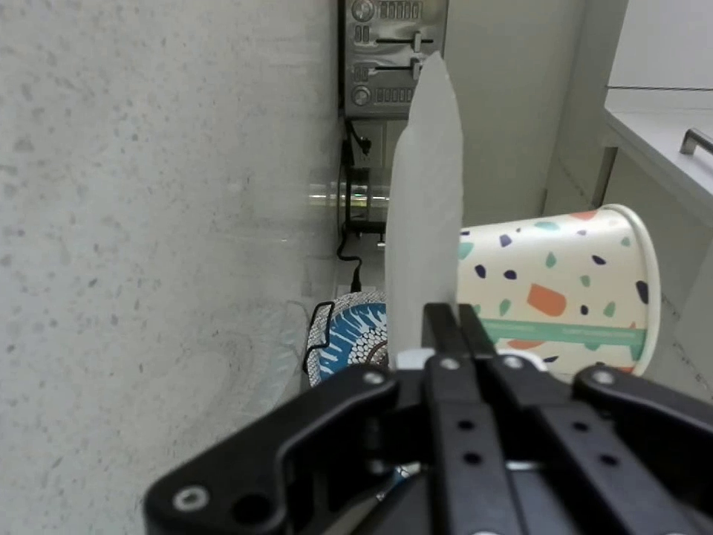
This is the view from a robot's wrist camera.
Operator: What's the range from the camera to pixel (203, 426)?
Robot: 10.1 inches
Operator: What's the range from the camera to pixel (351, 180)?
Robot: 45.7 inches
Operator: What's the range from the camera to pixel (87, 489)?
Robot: 5.9 inches
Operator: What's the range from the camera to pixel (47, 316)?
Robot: 5.1 inches
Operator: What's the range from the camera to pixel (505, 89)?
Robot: 50.7 inches
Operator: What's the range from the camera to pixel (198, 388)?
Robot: 9.7 inches
